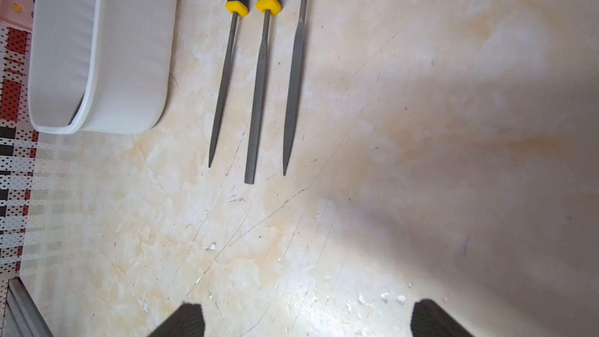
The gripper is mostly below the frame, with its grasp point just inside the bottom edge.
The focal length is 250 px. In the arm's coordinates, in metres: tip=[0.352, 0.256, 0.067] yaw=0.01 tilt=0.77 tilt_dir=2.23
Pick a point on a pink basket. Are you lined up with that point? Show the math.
Pink basket: pixel (12, 13)
Going straight down, the gripper lands at: (355, 286)
Gap right in the image ≈ -0.364 m
Gap up in the image ≈ 0.243 m
Image right, in the arm's axes = (cos(yaw), sin(yaw)) = (cos(0.01), sin(0.01)) = (1.000, 0.010)
Image up, in the arm's axes = (-sin(yaw), cos(yaw)) = (-0.010, 1.000)
Move = gap right · image right + gap up · image up = -0.364 · (1.000, 0.010) + 0.243 · (-0.010, 1.000) = (-0.366, 0.239) m
New position = tip + move = (0.352, 0.256) + (-0.366, 0.239) = (-0.014, 0.495) m
Distance to move = √((-0.366)² + 0.239²) = 0.437 m
Lined up (within 0.02 m)? 0.437 ≥ 0.02, so no
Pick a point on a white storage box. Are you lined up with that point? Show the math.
White storage box: pixel (105, 5)
Going straight down, the gripper lands at: (355, 286)
Gap right in the image ≈ -0.161 m
Gap up in the image ≈ 0.179 m
Image right, in the arm's axes = (cos(yaw), sin(yaw)) = (cos(0.01), sin(0.01)) = (1.000, 0.010)
Image up, in the arm's axes = (-sin(yaw), cos(yaw)) = (-0.010, 1.000)
Move = gap right · image right + gap up · image up = -0.161 · (1.000, 0.010) + 0.179 · (-0.010, 1.000) = (-0.163, 0.177) m
New position = tip + move = (0.352, 0.256) + (-0.163, 0.177) = (0.189, 0.433) m
Distance to move = √((-0.163)² + 0.177²) = 0.241 m
Lined up (within 0.02 m)? 0.241 ≥ 0.02, so no
